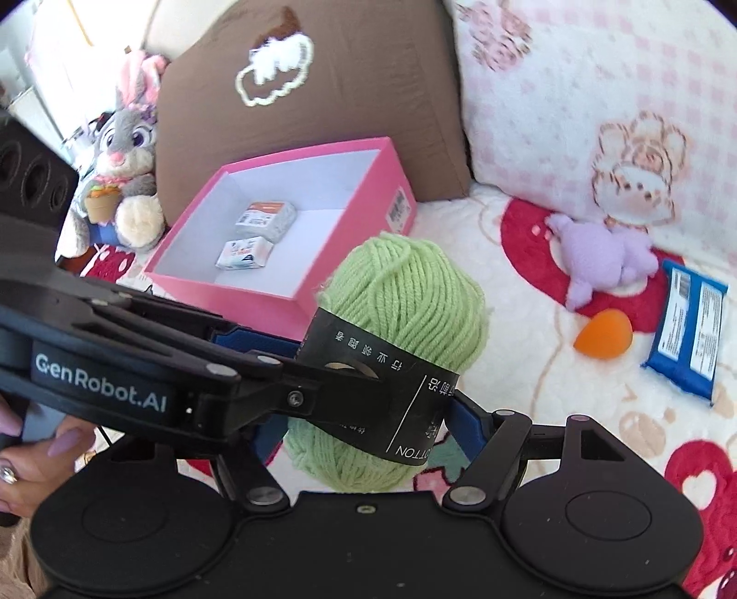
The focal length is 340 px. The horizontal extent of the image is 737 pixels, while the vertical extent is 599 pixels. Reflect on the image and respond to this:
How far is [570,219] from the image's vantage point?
29.7 cm

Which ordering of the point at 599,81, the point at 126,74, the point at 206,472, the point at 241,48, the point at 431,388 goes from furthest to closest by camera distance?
the point at 126,74
the point at 241,48
the point at 206,472
the point at 599,81
the point at 431,388

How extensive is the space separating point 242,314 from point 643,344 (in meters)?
0.389

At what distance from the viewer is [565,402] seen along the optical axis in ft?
0.777

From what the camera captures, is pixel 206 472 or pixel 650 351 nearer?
pixel 650 351

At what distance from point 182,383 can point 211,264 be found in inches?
18.37

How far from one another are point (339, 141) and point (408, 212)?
0.119 metres

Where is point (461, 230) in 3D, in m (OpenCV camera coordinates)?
(0.109, -0.100, 0.368)

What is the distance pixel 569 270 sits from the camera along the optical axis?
28.2 cm

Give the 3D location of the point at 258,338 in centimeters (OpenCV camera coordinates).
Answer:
(-5.1, 0.9, 15.7)

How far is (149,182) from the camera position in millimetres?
621

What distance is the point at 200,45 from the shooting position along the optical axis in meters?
0.412

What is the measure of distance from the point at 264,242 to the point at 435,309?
396mm

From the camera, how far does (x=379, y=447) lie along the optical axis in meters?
0.116

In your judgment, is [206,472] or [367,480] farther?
[206,472]

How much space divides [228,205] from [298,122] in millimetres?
183

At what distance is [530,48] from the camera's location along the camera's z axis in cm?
20.6

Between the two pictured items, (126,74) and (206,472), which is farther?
(126,74)

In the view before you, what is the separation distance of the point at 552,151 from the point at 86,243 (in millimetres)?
888

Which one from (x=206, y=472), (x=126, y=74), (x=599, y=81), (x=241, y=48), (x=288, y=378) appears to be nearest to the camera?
(x=288, y=378)

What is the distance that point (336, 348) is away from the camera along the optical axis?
0.118m

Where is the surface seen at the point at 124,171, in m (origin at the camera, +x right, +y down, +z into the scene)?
(-0.534, -0.328, 0.571)

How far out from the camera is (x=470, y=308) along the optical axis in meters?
0.120
